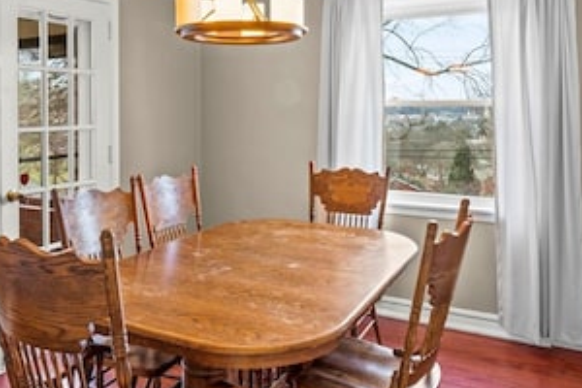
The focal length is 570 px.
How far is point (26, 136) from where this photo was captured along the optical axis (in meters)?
3.13

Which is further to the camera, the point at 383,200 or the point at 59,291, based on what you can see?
the point at 383,200

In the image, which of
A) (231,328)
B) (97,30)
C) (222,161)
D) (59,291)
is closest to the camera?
(59,291)

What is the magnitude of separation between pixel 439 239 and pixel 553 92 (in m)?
1.97

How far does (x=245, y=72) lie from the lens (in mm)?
4248

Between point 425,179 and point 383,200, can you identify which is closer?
point 383,200

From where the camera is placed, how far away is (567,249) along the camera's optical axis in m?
3.28

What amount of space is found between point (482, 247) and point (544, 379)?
823 mm

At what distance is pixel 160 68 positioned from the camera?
4035 millimetres

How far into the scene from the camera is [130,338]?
1.76 m

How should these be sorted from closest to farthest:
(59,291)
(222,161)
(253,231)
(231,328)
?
(59,291), (231,328), (253,231), (222,161)

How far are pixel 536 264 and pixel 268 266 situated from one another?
71.8 inches

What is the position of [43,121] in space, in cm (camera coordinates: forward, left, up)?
(321, 141, 42)

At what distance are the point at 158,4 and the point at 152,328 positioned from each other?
2910mm

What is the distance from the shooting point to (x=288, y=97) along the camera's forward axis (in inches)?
162

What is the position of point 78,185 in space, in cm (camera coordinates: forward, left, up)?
(350, 130, 7)

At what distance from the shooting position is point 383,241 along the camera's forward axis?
2.71 metres

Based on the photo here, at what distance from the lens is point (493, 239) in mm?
3619

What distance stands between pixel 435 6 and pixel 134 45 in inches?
80.8

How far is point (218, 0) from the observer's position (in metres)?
1.94

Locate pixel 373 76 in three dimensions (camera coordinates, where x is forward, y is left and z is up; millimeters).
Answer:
(3703, -546, 786)

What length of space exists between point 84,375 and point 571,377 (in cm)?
264

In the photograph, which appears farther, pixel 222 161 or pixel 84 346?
pixel 222 161
